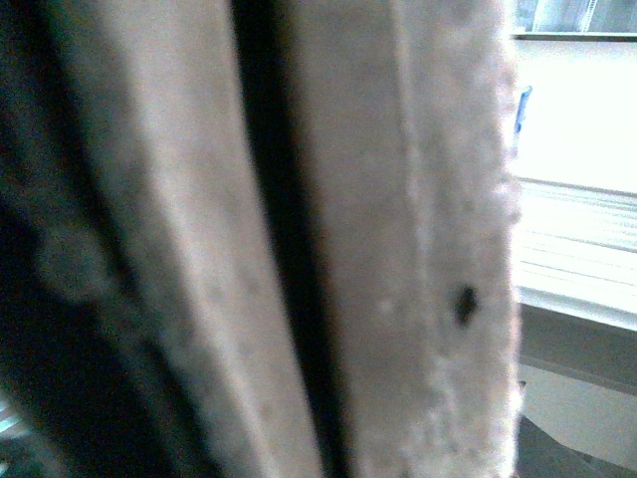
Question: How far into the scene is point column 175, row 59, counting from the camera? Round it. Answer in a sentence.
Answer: The estimated depth of point column 175, row 59 from the camera is 5 cm.

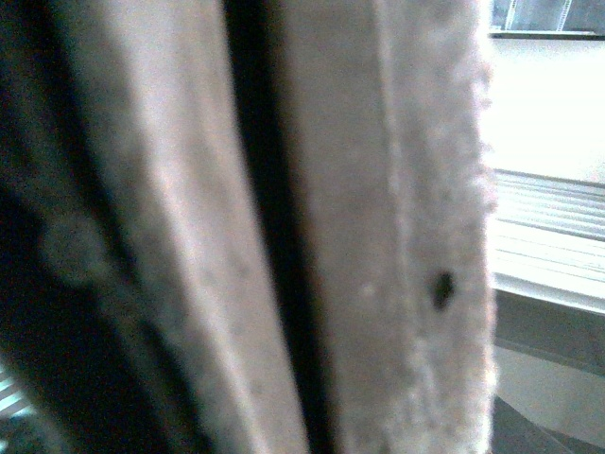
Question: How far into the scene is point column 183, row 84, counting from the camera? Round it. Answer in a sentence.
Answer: The estimated depth of point column 183, row 84 from the camera is 5 cm.

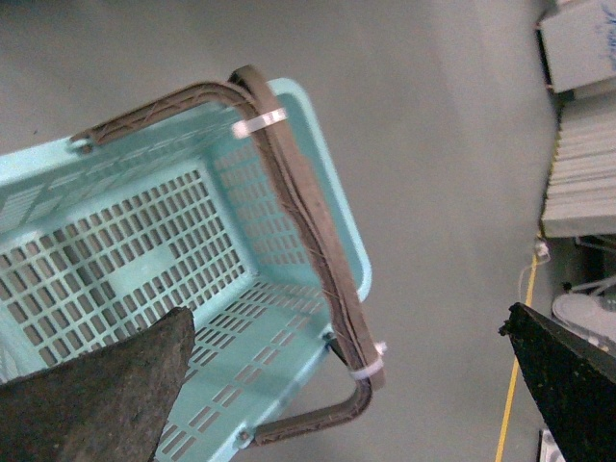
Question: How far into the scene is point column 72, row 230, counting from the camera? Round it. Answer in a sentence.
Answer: The estimated depth of point column 72, row 230 from the camera is 42 cm.

